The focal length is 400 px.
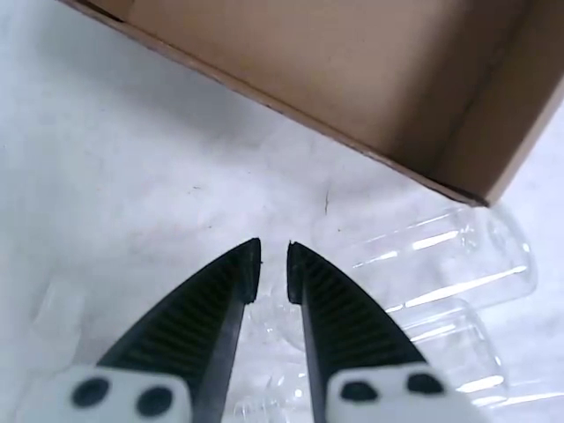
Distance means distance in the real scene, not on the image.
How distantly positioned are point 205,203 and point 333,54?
0.09 m

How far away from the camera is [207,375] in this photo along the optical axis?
0.275 feet

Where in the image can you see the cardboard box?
[352, 79]

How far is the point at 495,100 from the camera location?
152 millimetres

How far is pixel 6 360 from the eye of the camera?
19.9cm

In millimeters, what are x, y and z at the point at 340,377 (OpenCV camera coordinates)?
(10, 33, 78)

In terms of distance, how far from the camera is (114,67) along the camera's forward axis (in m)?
0.17

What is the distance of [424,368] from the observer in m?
0.08

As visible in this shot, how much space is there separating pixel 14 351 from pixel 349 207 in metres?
0.18

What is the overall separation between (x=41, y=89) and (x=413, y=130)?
6.40 inches

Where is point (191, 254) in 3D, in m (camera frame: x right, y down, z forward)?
(-0.046, 0.020, 0.187)

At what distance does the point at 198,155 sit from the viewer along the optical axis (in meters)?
0.18

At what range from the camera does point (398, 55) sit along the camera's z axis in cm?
17.2

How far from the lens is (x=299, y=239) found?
0.608ft

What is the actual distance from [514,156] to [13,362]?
0.24m
